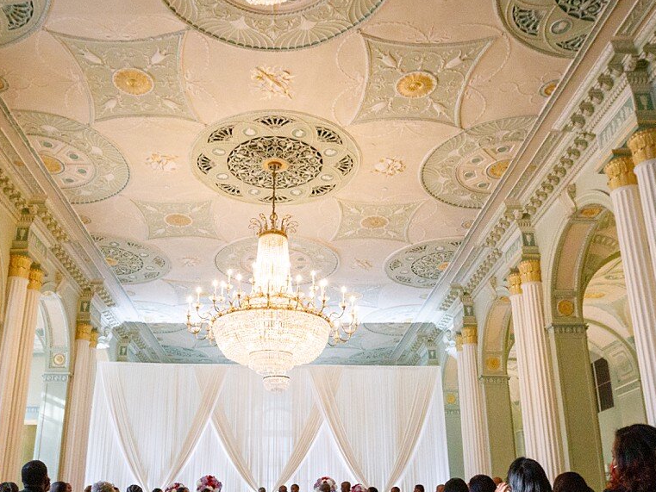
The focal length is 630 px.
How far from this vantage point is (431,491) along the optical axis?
12.5 metres

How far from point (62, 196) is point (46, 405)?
341cm

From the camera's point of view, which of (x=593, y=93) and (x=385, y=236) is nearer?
(x=593, y=93)

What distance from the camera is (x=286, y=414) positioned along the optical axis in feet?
41.5

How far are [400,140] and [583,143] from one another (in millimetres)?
1855

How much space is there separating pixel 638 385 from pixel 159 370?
9.48m

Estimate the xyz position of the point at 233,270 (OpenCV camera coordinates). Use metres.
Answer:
(-1.62, 0.45, 10.47)

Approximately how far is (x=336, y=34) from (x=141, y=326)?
8875 mm

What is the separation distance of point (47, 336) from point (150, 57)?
553 centimetres

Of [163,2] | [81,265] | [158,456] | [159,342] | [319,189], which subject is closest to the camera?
[163,2]

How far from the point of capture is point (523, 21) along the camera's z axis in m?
5.73

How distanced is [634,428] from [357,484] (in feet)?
32.0

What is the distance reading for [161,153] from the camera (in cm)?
741

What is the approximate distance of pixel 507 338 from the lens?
9858mm

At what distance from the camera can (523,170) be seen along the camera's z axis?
25.2 feet

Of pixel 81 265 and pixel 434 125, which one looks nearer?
pixel 434 125

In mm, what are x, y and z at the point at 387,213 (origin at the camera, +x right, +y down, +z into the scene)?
(784, -406, 8829)

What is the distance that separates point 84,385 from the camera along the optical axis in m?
9.76

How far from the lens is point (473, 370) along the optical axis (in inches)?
389

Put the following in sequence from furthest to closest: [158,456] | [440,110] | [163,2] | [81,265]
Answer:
[158,456] → [81,265] → [440,110] → [163,2]

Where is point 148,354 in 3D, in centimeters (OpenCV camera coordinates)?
(-423, 258, 1429)

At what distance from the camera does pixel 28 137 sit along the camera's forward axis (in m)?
7.03

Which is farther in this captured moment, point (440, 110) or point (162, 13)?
point (440, 110)
